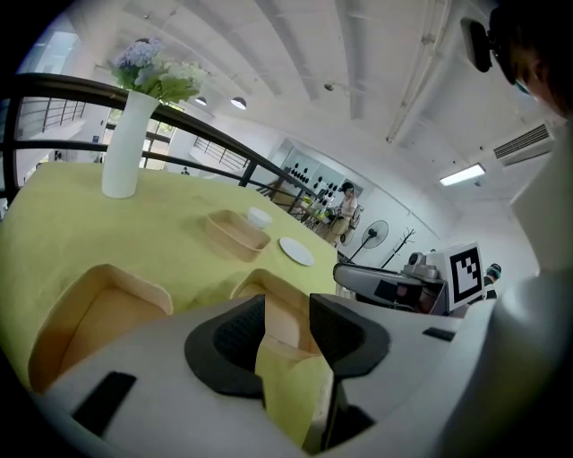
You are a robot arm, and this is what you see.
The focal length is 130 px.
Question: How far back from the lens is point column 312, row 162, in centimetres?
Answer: 515.8 centimetres.

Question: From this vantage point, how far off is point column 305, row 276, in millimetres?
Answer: 393 millimetres.

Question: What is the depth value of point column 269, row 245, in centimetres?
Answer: 43.5 centimetres.

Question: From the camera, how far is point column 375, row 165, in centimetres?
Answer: 300.2 centimetres.

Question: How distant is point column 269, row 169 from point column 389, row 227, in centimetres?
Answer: 328.7 centimetres.

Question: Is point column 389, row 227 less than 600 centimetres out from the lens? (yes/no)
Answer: Yes.

